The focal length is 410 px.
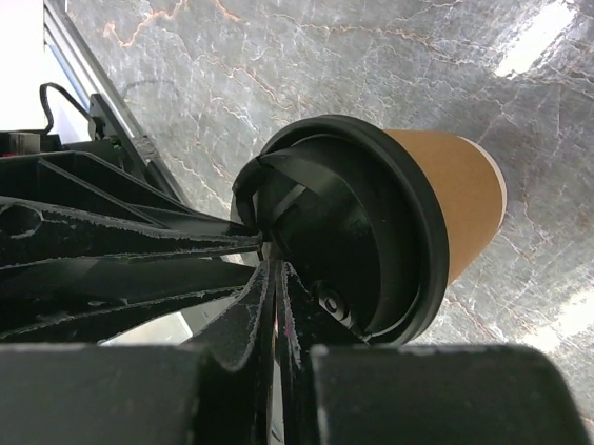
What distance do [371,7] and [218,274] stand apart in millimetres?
162

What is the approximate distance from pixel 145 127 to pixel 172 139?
0.188 ft

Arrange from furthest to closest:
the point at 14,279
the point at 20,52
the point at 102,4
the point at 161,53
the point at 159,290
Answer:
the point at 20,52 → the point at 102,4 → the point at 161,53 → the point at 159,290 → the point at 14,279

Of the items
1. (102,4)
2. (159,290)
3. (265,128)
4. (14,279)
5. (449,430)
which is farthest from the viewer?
(102,4)

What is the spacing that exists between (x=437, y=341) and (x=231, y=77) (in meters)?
0.23

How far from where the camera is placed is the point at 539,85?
0.17 m

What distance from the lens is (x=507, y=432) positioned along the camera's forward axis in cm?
3.1

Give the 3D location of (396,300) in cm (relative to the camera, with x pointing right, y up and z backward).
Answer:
(2.9, -2.3, -12.2)

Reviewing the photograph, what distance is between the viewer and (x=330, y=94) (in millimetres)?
248

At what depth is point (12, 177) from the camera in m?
0.12

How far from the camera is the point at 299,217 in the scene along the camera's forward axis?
139mm

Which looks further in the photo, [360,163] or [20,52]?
[20,52]

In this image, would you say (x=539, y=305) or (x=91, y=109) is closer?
(x=539, y=305)

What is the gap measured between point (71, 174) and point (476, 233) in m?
0.15

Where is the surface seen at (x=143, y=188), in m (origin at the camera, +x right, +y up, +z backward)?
(-0.059, 0.013, -0.155)

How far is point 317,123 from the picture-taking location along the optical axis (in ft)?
0.45

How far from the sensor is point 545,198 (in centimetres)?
17.9

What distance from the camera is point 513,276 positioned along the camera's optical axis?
197mm

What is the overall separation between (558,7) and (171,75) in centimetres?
31.4

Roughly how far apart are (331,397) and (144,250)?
10.3 centimetres

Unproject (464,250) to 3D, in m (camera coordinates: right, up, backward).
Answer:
(0.058, -0.010, -0.144)

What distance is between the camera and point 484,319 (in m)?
0.21

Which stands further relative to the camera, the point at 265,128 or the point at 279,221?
the point at 265,128
